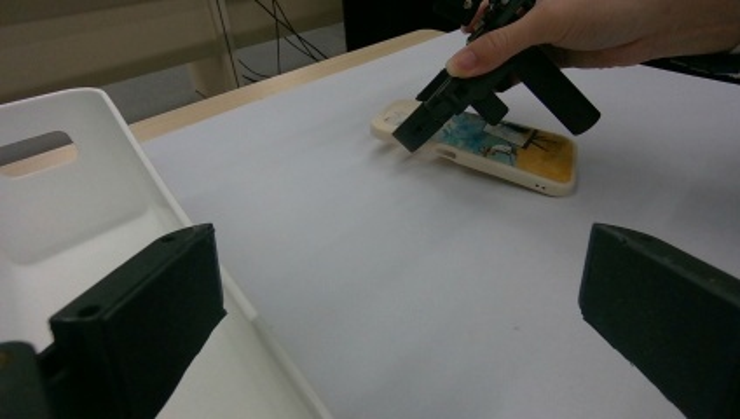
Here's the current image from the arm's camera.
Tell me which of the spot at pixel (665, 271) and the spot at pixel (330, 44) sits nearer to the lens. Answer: I'd say the spot at pixel (665, 271).
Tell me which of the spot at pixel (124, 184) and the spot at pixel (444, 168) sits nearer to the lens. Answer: I'd say the spot at pixel (124, 184).
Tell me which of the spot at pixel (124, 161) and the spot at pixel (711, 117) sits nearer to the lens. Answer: I'd say the spot at pixel (124, 161).
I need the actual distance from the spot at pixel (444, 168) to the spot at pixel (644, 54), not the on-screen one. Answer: They're about 15.5 centimetres apart.
